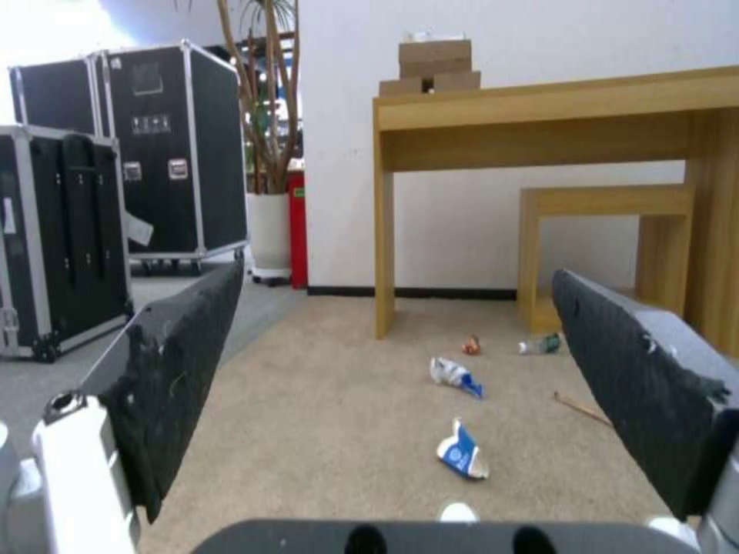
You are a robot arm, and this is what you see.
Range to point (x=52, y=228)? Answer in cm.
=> 147.3 centimetres
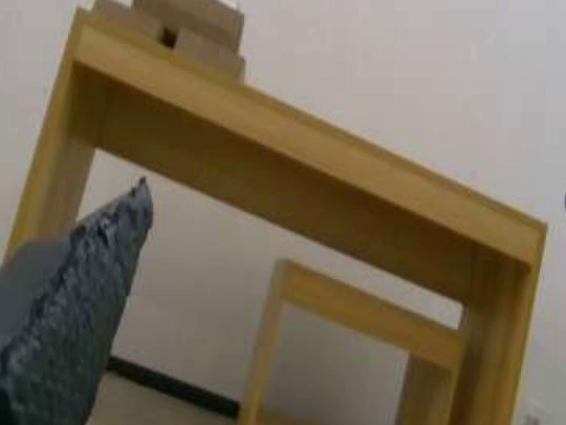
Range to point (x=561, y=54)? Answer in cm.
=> 204.1 centimetres
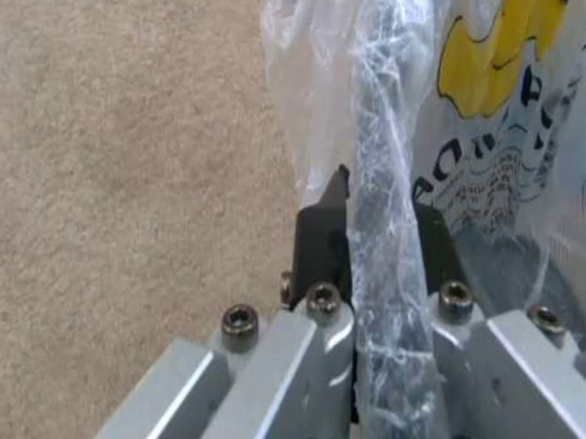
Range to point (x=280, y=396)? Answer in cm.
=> 7.4 centimetres
